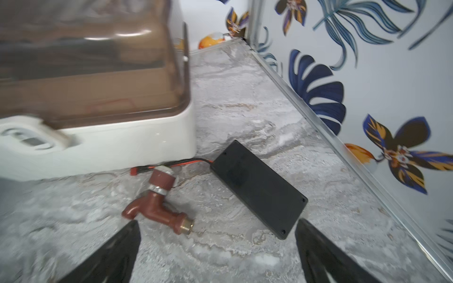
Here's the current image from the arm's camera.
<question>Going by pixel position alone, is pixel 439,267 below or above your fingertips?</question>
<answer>In the photo, pixel 439,267 is below the fingertips.</answer>
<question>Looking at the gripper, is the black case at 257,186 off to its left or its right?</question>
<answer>Pretty sure it's right.</answer>
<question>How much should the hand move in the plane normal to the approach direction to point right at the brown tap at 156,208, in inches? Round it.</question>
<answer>You'd move 4 in left and 4 in down.</answer>
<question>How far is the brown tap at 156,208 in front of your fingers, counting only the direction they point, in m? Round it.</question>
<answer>Something like 0.11 m.</answer>
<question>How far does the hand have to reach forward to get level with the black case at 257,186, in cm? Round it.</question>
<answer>13 cm.</answer>
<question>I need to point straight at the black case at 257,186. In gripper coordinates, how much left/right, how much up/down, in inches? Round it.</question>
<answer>Move 2 in right and 3 in down.</answer>
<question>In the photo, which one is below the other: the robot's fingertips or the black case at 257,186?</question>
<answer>The robot's fingertips appear below the black case at 257,186 in the photo.</answer>
